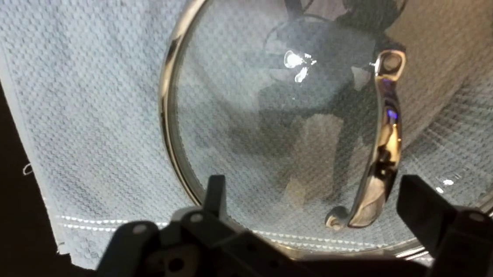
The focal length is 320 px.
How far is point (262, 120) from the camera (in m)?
0.22
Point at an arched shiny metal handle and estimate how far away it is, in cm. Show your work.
Pixel: (379, 177)
Edges: (351, 227), (405, 57)
Size in the image = √((405 - 351)² + (227 - 57)²) = 178 px
True size ≈ 9.2 cm
Distance from the camera = focal length × true size / size in the image = 320 × 9.2 / 178 = 16.5 cm
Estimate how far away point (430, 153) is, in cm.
22.1
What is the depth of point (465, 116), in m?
0.21
